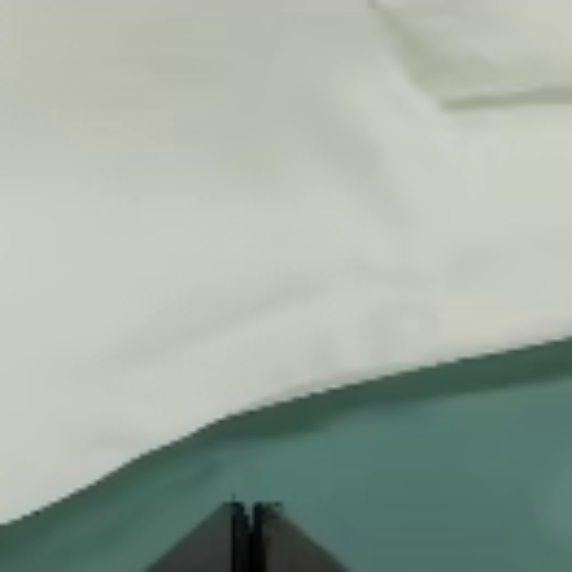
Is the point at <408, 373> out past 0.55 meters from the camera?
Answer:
No.
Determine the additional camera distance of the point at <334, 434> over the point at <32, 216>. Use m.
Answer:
0.042 meters.
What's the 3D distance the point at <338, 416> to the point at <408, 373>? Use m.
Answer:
0.028 meters.
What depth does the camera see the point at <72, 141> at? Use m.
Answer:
0.275 meters.
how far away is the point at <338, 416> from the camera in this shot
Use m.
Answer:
0.313 meters.
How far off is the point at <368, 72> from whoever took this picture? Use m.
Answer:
0.316 meters.
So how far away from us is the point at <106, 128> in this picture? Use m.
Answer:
0.279 meters.
